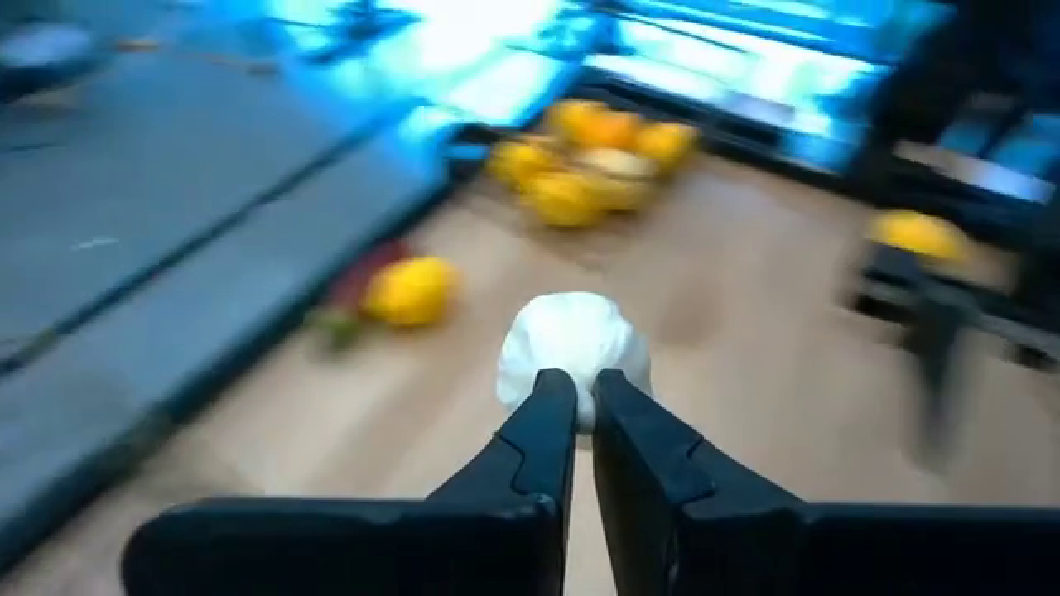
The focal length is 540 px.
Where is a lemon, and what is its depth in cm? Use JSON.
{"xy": [414, 287], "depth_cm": 41.5}
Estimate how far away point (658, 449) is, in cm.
7.1
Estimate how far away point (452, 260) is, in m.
0.494
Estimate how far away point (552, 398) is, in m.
0.088
